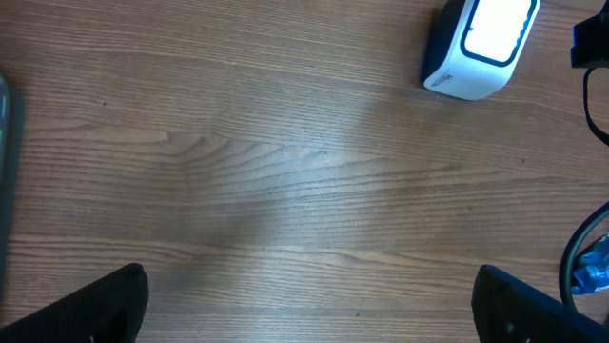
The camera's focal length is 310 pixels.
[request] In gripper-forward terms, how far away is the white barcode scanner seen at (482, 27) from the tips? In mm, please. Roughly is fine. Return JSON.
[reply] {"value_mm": 310}
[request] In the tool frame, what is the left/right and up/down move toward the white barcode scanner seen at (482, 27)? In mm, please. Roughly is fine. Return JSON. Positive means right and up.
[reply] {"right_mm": 198, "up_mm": 68}
